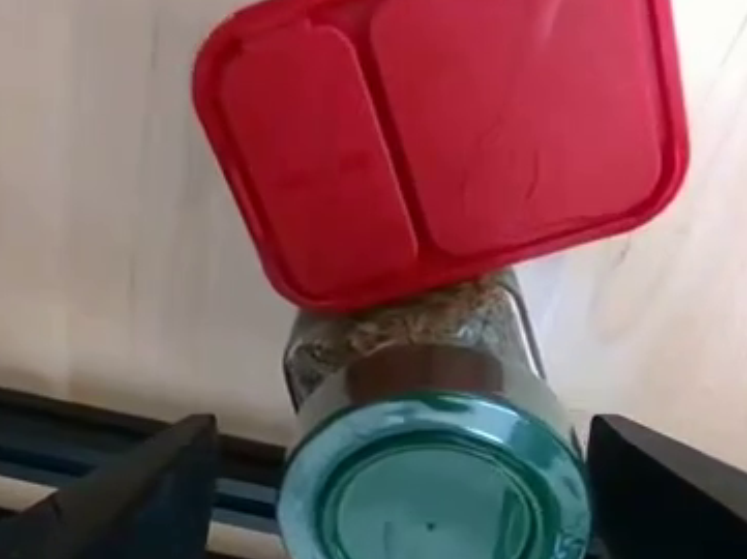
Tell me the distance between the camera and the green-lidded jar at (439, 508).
about 8.9 centimeters

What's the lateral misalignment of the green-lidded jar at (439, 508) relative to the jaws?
right 0.3 centimeters

